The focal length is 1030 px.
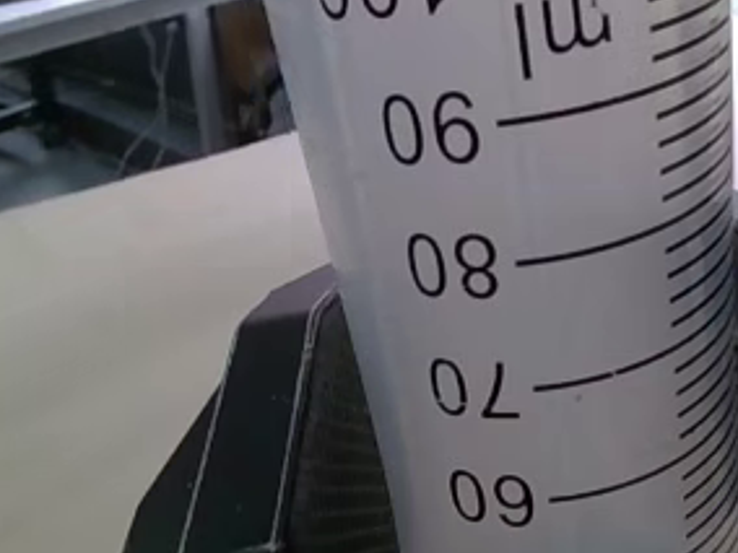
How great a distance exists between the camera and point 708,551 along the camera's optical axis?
0.083 metres

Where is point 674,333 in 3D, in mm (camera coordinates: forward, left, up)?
(72, -22, -4)

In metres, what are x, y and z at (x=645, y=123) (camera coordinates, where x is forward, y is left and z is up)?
(0.065, -0.018, 0.010)

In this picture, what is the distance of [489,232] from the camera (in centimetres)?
6.7

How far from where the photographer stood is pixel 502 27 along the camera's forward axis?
2.45 inches

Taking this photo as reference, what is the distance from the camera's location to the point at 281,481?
65 mm

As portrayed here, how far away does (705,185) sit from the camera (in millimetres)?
70

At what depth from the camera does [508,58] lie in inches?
2.47

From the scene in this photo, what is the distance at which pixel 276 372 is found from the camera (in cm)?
7.4

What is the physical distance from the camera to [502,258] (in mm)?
68

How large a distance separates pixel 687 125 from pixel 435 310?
2.1 cm

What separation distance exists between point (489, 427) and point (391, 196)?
18 millimetres

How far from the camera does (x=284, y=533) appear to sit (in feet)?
0.205

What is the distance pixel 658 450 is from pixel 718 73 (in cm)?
2.8

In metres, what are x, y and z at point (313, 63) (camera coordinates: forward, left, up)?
(0.068, 0.004, 0.014)

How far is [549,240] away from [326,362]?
0.064 feet
